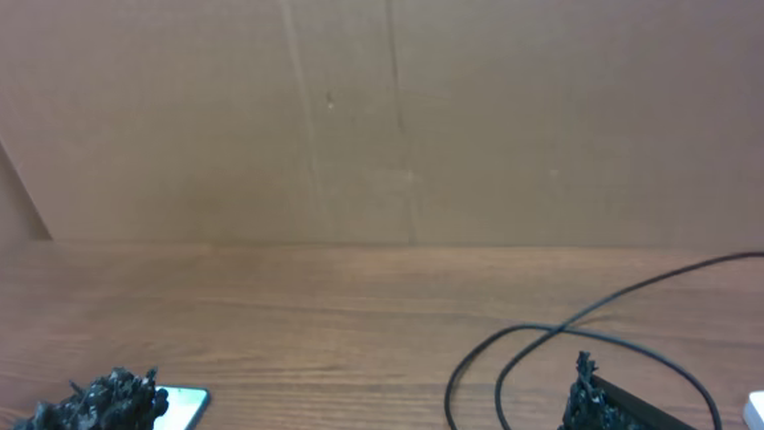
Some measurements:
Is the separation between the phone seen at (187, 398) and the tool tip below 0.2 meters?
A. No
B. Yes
A
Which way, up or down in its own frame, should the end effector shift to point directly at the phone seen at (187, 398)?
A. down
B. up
A
